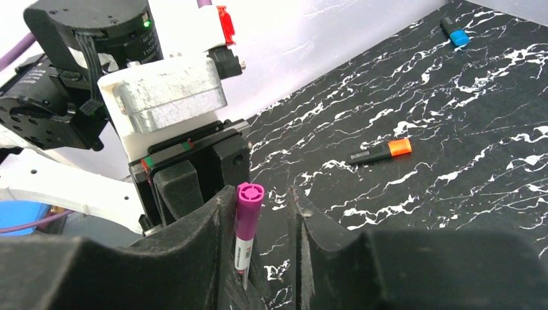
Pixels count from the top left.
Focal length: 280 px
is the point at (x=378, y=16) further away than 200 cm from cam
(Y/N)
N
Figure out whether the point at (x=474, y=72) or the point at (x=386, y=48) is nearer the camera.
The point at (x=474, y=72), it seems.
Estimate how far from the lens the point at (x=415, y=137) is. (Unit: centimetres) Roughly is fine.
The depth is 50 cm.
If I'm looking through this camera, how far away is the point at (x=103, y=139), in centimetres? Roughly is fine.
The camera is 65 cm from the point at (x=103, y=139).
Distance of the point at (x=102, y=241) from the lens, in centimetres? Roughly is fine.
Looks like 63 cm.
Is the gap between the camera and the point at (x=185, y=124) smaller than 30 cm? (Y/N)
Y
